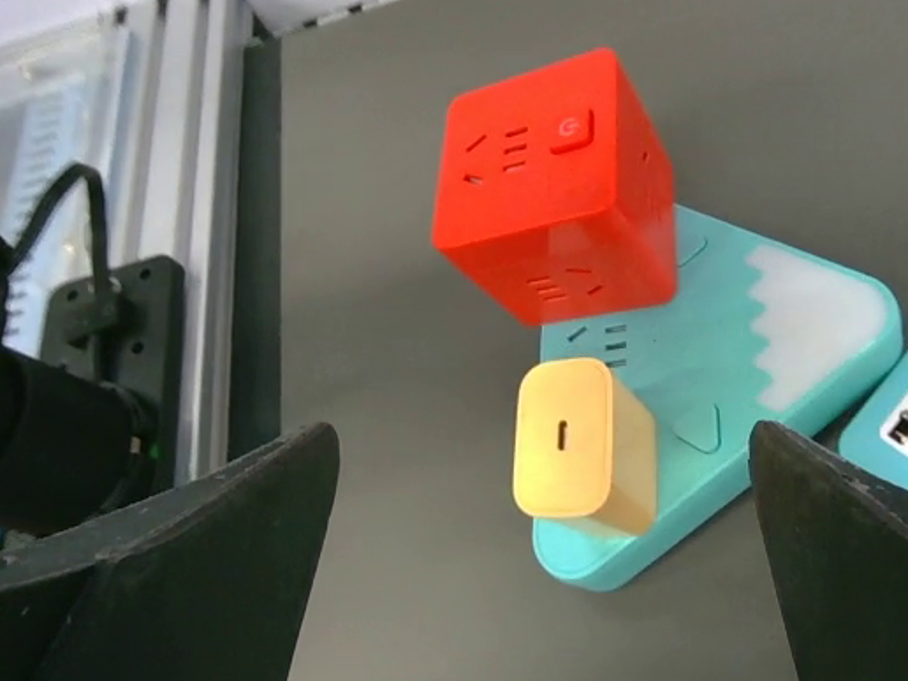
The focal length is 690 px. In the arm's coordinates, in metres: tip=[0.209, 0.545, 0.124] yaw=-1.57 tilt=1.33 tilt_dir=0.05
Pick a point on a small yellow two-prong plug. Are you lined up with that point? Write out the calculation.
Small yellow two-prong plug: pixel (585, 458)
Where the gripper would land if lowered straight down: (565, 473)
Offset right in the picture ≈ 0.006 m
Offset up in the picture ≈ 0.004 m
Picture right, in the arm's axes = (cos(yaw), sin(yaw)) = (cos(-1.57), sin(-1.57)) = (0.001, -1.000)
Picture up, in the arm's axes = (-sin(yaw), cos(yaw)) = (1.000, 0.001)
Move = offset right * picture right + offset up * picture up = 0.006 * (0.001, -1.000) + 0.004 * (1.000, 0.001) = (0.004, -0.006) m
Goal = tip + move = (0.209, 0.545) + (0.004, -0.006) = (0.213, 0.539) m
Distance to move = sqrt(0.004^2 + (-0.006)^2) = 0.007 m
Lined up (within 0.02 m)? 0.007 < 0.02, so yes
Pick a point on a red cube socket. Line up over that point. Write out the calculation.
Red cube socket: pixel (553, 203)
Where the gripper would land if lowered straight down: (565, 473)
Offset right in the picture ≈ 0.001 m
Offset up in the picture ≈ 0.071 m
Picture right, in the arm's axes = (cos(yaw), sin(yaw)) = (cos(-1.57), sin(-1.57)) = (0.001, -1.000)
Picture up, in the arm's axes = (-sin(yaw), cos(yaw)) = (1.000, 0.001)
Move = offset right * picture right + offset up * picture up = 0.001 * (0.001, -1.000) + 0.071 * (1.000, 0.001) = (0.071, -0.001) m
Goal = tip + move = (0.209, 0.545) + (0.071, -0.001) = (0.280, 0.544) m
Distance to move = sqrt(0.071^2 + (-0.001)^2) = 0.071 m
Lined up already (within 0.02 m)? 0.071 >= 0.02, so no
